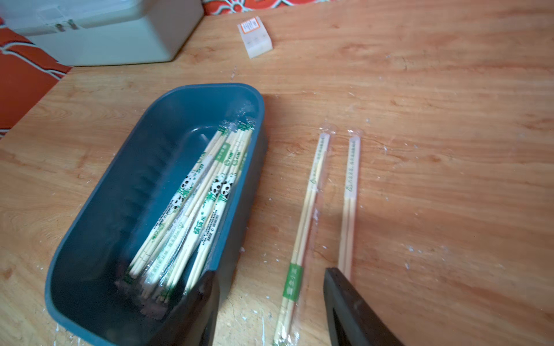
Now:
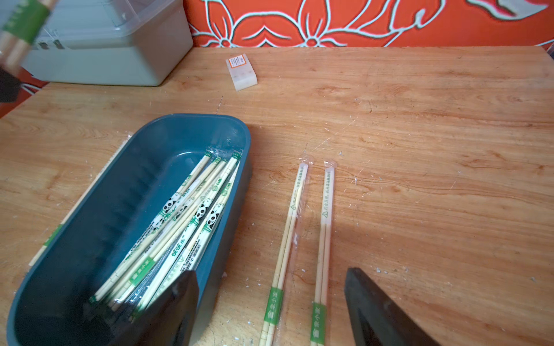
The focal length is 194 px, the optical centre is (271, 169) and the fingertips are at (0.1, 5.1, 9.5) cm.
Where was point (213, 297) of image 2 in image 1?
[231, 272]
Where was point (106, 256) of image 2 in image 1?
[130, 230]
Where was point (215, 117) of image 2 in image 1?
[227, 86]
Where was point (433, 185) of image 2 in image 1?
[484, 152]
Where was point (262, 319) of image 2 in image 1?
[280, 295]
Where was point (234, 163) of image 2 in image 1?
[248, 134]
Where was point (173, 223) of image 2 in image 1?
[191, 199]
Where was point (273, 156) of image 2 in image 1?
[290, 127]
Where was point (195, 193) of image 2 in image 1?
[209, 169]
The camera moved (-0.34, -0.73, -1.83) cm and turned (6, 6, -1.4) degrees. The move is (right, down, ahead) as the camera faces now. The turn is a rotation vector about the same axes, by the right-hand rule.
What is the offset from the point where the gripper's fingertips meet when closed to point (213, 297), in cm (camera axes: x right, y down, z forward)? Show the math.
In image 1: (231, 272)
Lens distortion: small
With the camera's turn undone = (231, 272) rotated by (-6, -6, 1.4) degrees = (203, 302)
Parallax in x = 203 − 213 = -10 px
Pixels from centre = 203 − 271 = -68 px
Depth = (focal length × move right − pixels from centre × move ahead) ÷ parallax = (194 × (-0.34) − (-68) × (-1.83)) ÷ (-10) = (-65.96 − 124.44) ÷ (-10) = -190.4 ÷ (-10) = 19.0 cm
Right of the camera ≈ -5.7 cm
Down from the camera ≈ 11.7 cm
From the fingertips = (right, down, depth) − fingertips = (-5.7, 11.7, 19.0) − (0.1, 5.1, 9.5) = (-5.8, 6.6, 9.5) cm
Would the fingertips close on that exact spot? no
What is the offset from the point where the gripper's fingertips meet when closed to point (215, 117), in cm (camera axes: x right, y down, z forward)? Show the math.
In image 1: (227, 86)
Lens distortion: small, but non-square pixels can throw off triangulation
Depth ≈ 25.9 cm
Right of the camera ≈ -7.5 cm
Down from the camera ≈ -6.4 cm
From the fingertips = (right, down, depth) − fingertips = (-7.5, -6.4, 25.9) − (0.1, 5.1, 9.5) = (-7.6, -11.5, 16.4) cm
Would the fingertips close on that exact spot? no
